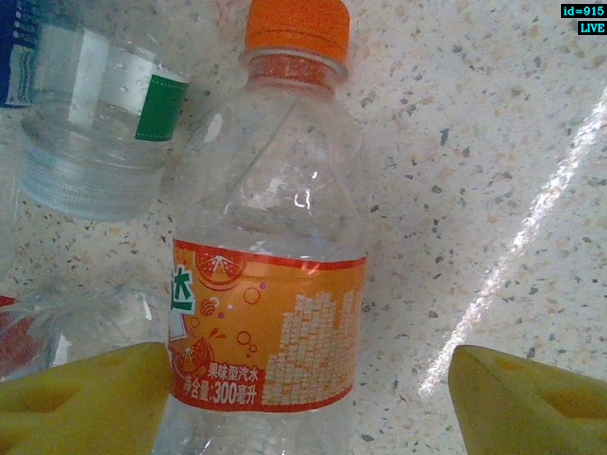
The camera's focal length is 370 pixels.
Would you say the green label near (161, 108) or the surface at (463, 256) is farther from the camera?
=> the surface at (463, 256)
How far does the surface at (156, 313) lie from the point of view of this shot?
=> approx. 14.5 cm
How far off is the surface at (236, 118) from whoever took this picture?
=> approx. 10.1 cm
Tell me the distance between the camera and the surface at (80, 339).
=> approx. 12.9 cm
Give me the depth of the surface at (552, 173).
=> approx. 11.7 cm
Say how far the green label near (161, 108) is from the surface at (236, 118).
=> approx. 2.4 cm
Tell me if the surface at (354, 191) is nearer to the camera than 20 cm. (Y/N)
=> Y
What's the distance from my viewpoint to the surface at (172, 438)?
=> approx. 9.7 cm
